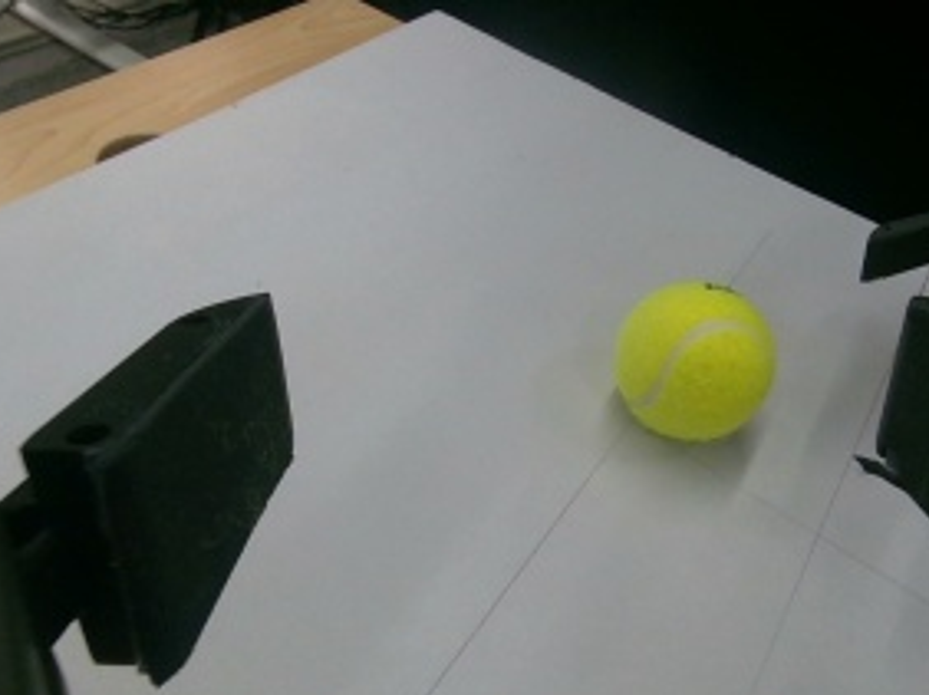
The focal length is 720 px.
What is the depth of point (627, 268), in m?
0.389
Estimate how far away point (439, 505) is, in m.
0.278
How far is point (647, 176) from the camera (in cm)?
45.0
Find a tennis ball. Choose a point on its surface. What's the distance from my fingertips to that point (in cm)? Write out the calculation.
Where the fingertips would meet: pixel (571, 364), depth ≈ 10.8 cm
Tennis ball: pixel (696, 360), depth ≈ 27.4 cm
Ahead = object depth - fingertip depth = 27.4 - 10.8 = 16.6 cm
Right of the fingertips ≈ 5.5 cm
Down from the fingertips ≈ -0.9 cm
Distance = √(ahead² + right² + down²) = √(16.6² + 5.5² + (-0.9)²) = 17.5 cm
